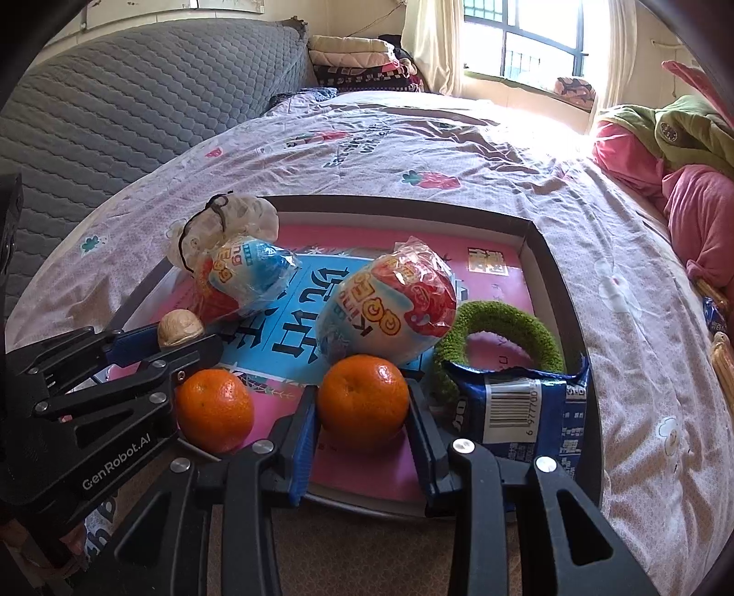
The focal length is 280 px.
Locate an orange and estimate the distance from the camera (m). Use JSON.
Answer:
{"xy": [363, 401], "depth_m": 0.098}

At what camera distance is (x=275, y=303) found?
0.188 metres

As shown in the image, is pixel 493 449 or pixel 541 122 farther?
pixel 541 122

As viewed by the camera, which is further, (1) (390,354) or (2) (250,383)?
(2) (250,383)

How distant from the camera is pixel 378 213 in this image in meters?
0.240

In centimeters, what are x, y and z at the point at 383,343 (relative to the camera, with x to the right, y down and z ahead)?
(0.8, 0.9, 11.9)

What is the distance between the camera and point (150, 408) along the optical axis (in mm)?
73

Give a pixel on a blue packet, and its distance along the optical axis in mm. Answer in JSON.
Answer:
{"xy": [527, 412], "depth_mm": 84}

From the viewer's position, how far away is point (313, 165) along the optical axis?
0.365m

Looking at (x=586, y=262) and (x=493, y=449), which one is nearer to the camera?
(x=493, y=449)

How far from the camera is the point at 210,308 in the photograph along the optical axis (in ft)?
0.512

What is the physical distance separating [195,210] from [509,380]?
0.376 meters

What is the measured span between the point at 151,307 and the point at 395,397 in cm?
21.0

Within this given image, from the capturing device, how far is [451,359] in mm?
127

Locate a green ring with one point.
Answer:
[500, 330]

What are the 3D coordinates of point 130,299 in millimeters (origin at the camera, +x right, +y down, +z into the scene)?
(-184, -17, 165)

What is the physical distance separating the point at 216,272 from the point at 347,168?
28.0cm

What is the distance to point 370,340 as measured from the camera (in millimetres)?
120

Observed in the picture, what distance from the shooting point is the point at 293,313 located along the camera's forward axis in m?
0.181

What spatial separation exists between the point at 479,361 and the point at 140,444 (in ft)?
0.531
